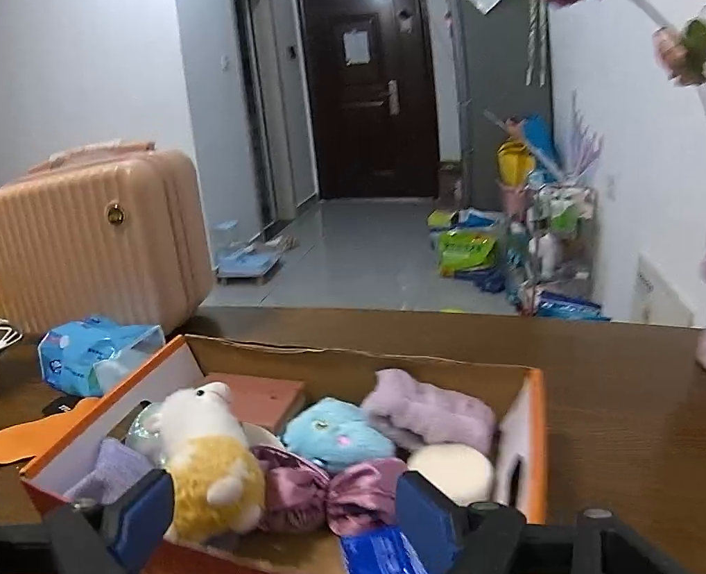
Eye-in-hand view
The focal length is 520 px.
How far into the scene is the satin bow near (326, 493), counting from the camera (feet)?
1.1

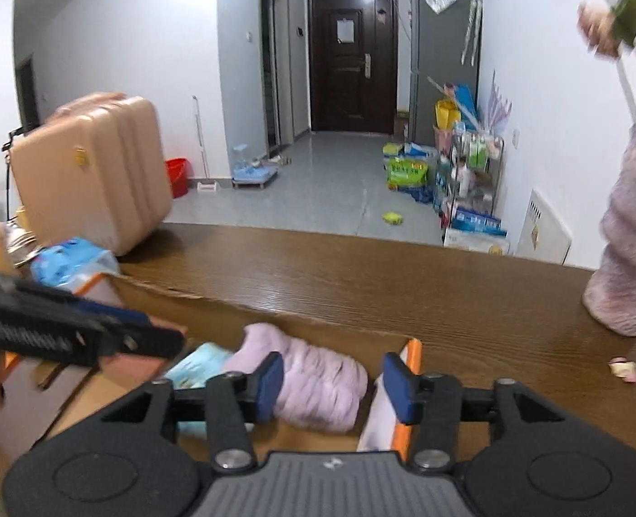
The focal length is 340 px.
How far into the scene is the pink suitcase near (88, 171), counting from the camera (feet)?
1.2

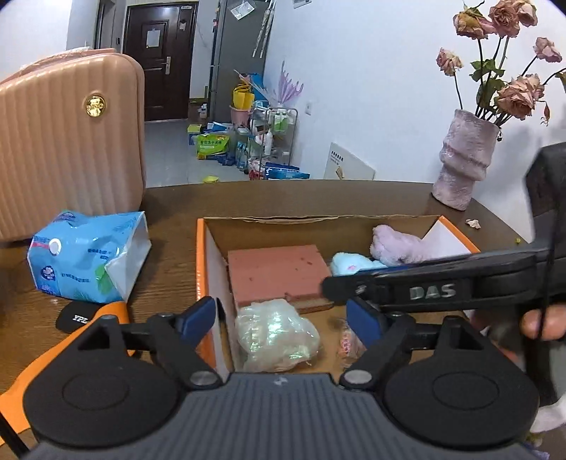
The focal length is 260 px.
How far into the scene is the pink suitcase near (70, 141), counting from the camera (feet)?
0.7

